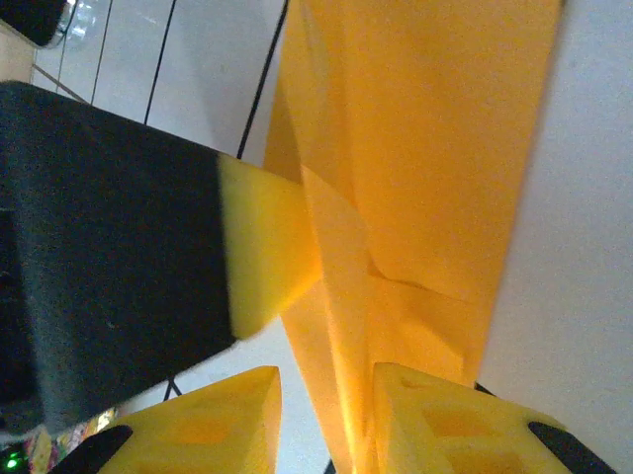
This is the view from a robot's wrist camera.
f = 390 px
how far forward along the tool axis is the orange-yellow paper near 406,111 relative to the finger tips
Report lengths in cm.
5.4cm
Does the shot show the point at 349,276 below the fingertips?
No
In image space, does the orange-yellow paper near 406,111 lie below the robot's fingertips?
No
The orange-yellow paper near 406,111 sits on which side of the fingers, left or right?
Right
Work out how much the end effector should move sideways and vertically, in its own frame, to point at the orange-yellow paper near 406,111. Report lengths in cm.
Right: 2.5cm / up: 5.5cm
